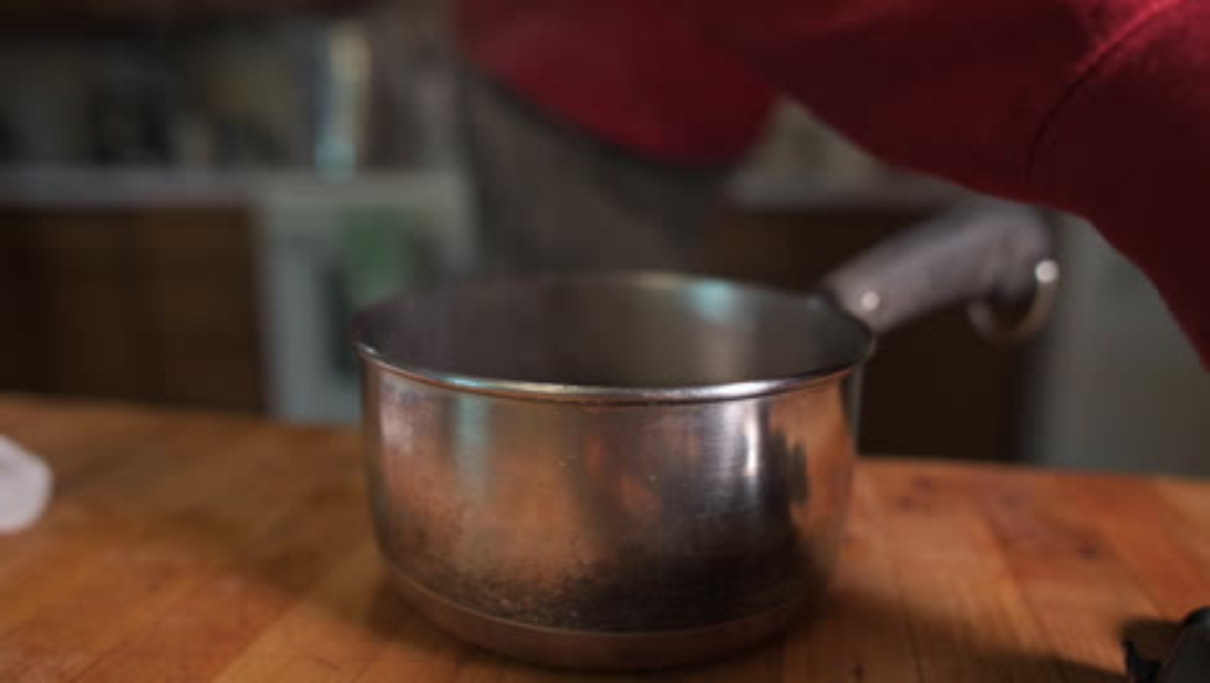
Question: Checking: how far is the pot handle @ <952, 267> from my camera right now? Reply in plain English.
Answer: The camera's distance to the pot handle @ <952, 267> comes out to 24 inches.

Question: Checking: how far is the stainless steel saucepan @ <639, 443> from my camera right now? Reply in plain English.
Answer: The camera's distance to the stainless steel saucepan @ <639, 443> comes out to 17 inches.

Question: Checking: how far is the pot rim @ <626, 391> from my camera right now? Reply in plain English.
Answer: The camera's distance to the pot rim @ <626, 391> comes out to 16 inches.

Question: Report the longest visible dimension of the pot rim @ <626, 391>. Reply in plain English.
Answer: A ruler laid along the pot rim @ <626, 391> would read about 6 inches.

